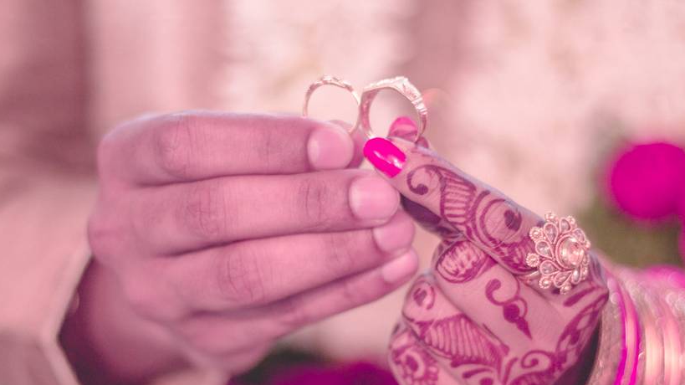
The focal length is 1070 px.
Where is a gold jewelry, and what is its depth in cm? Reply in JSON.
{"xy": [559, 254], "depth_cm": 32.0}
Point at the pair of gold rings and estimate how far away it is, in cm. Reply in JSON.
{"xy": [370, 98], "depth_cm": 34.6}
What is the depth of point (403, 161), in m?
0.322
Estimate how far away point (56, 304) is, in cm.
42.2
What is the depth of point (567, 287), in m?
0.325
